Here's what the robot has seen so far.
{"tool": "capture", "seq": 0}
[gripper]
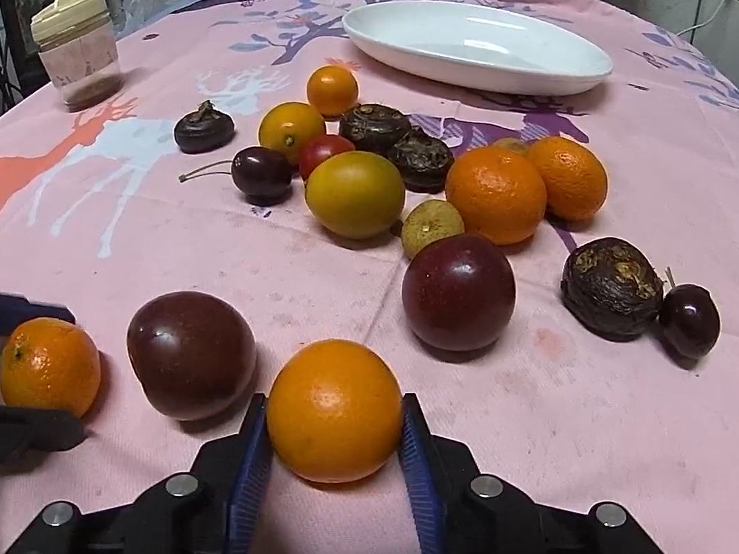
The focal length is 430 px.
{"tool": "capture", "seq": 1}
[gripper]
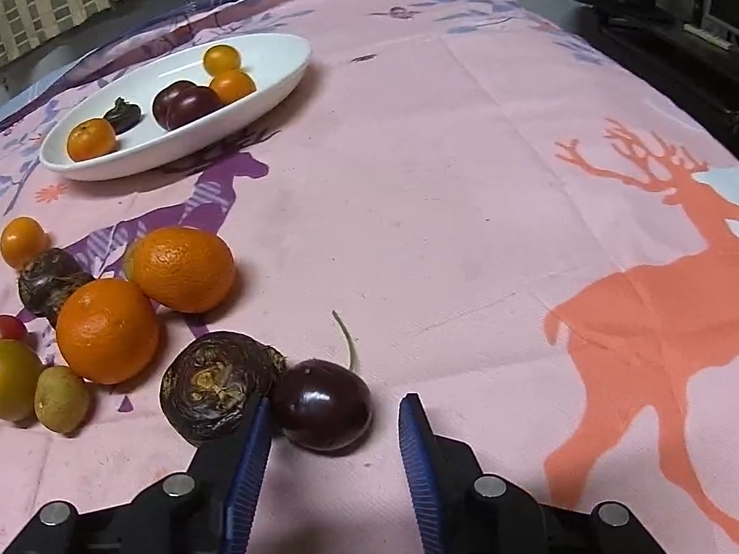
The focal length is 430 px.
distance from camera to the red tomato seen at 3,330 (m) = 0.170
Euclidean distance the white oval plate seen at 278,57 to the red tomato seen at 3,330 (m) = 0.327
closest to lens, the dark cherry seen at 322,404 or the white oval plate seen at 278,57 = dark cherry
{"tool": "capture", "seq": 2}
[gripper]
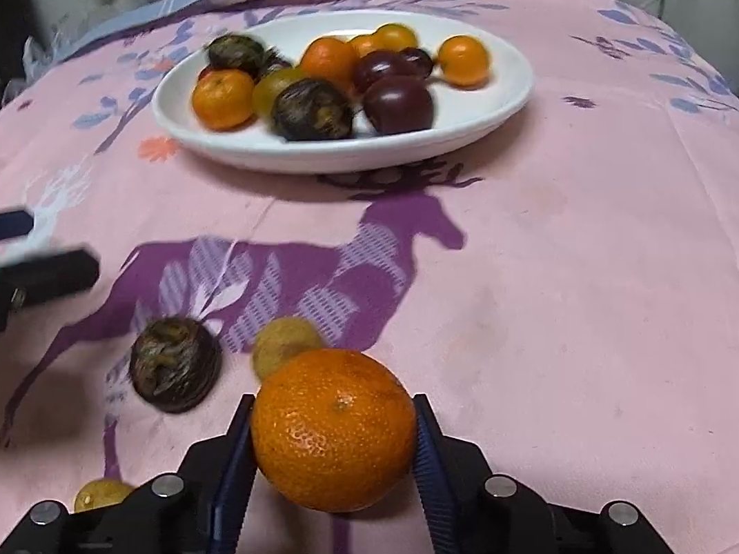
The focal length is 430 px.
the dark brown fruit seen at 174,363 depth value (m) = 0.140
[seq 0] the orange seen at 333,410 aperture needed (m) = 0.034
